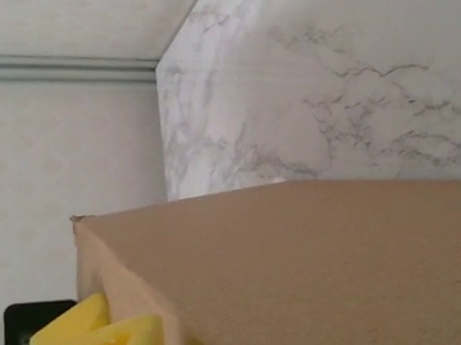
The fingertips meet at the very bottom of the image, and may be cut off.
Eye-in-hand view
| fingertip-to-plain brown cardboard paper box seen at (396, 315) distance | 3.2 centimeters |
